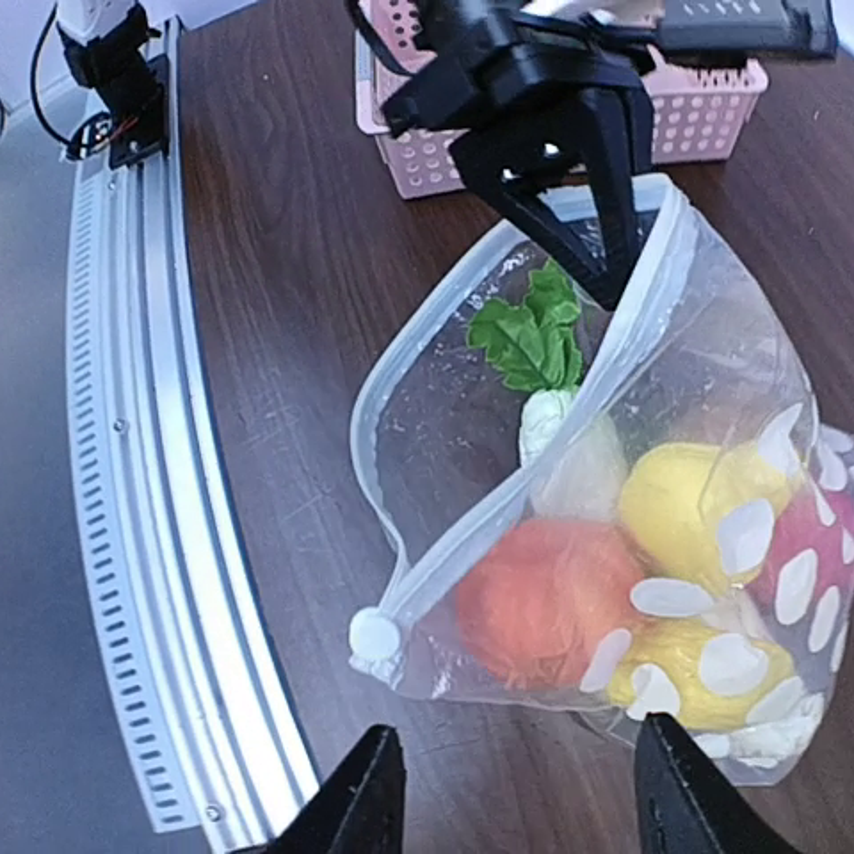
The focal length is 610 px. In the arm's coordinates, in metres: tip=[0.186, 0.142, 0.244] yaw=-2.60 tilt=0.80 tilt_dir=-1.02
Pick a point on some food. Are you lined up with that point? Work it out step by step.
Food: pixel (689, 507)
Spot straight below the gripper: (525, 684)
Error right in the picture: about 0.055 m
Error up in the picture: about 0.060 m
Picture right, in the arm's axes = (cos(yaw), sin(yaw)) = (cos(-2.60), sin(-2.60)) = (-0.857, -0.516)
Picture up, in the arm's axes = (-sin(yaw), cos(yaw)) = (0.516, -0.857)
Move = error right * picture right + error up * picture up = 0.055 * (-0.857, -0.516) + 0.060 * (0.516, -0.857) = (-0.016, -0.080) m
Goal = tip + move = (0.186, 0.142) + (-0.016, -0.080) = (0.170, 0.062) m
Length of the move = sqrt((-0.016)^2 + (-0.080)^2) = 0.082 m
Lined up (within 0.02 m)? 0.082 >= 0.02, so no
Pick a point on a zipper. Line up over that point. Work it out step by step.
Zipper: pixel (475, 529)
Spot straight below the gripper: (525, 684)
Error right in the picture: about -0.011 m
Error up in the picture: about 0.048 m
Picture right, in the arm's axes = (cos(yaw), sin(yaw)) = (cos(-2.60), sin(-2.60)) = (-0.857, -0.516)
Picture up, in the arm's axes = (-sin(yaw), cos(yaw)) = (0.516, -0.857)
Move = error right * picture right + error up * picture up = -0.011 * (-0.857, -0.516) + 0.048 * (0.516, -0.857) = (0.034, -0.035) m
Goal = tip + move = (0.186, 0.142) + (0.034, -0.035) = (0.220, 0.107) m
Length of the move = sqrt(0.034^2 + (-0.035)^2) = 0.049 m
Lined up already (within 0.02 m)? 0.049 >= 0.02, so no
